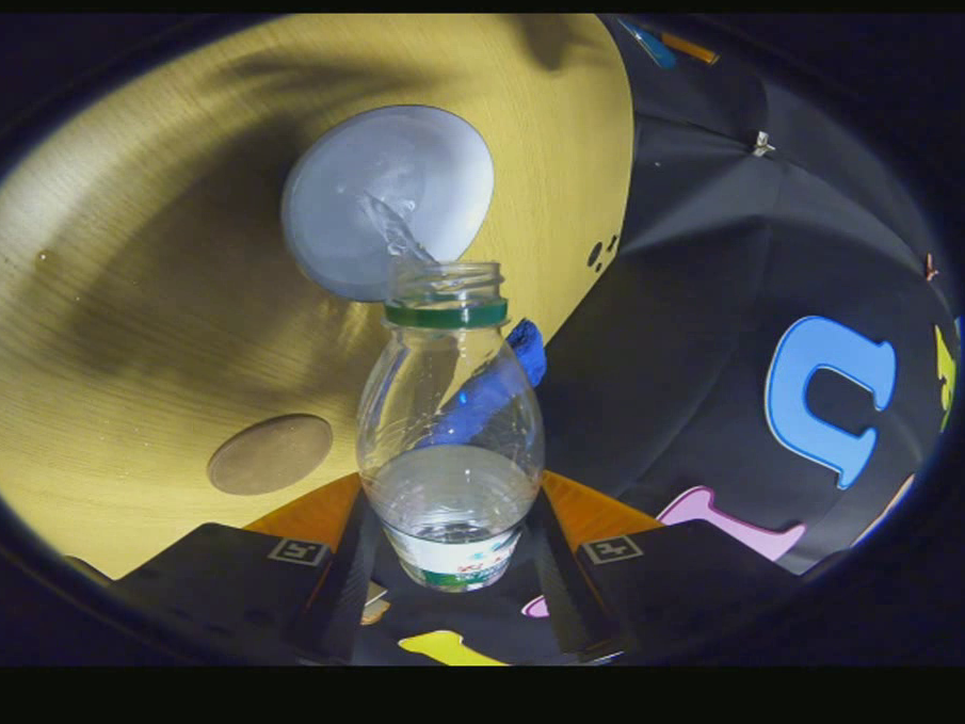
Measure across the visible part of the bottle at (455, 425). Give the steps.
Real size ≈ 6.0 cm
Edge pixels: (358, 421), (542, 430)
Apparent size = √((542 − 358)² + (430 − 421)²) = 184 px
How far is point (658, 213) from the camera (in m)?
0.450
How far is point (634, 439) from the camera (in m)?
0.391
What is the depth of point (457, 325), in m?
0.085
